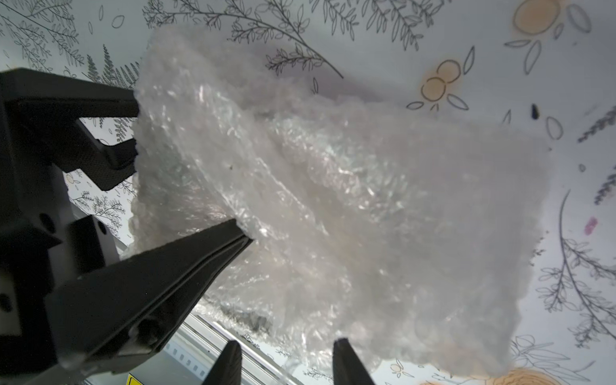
Input: Please tell me the depth of the spot at (x=455, y=109) as seen from the camera. Roughly is fine. Answer in a sentence.
Output: It's about 13 cm away.
Input: please estimate depth for the spot at (x=179, y=320)
Roughly is fine. Tell me briefly.
Output: Approximately 11 cm.
Input: Compute the depth of the spot at (x=198, y=267) in camera coordinates. Roughly is fine. Answer in a sentence.
Output: The spot at (x=198, y=267) sits about 9 cm away.
Input: distance from camera to the spot at (x=2, y=335)? Roughly is fine. Answer in a sentence.
Output: It's about 6 cm away.
Input: In this image, is the spot at (x=257, y=42) over 6 cm away from the camera? Reply YES or NO.
Output: YES
Input: Given the spot at (x=409, y=96) and the spot at (x=8, y=56), return the one closer to the camera. Tell me briefly.
Output: The spot at (x=409, y=96), it seems.
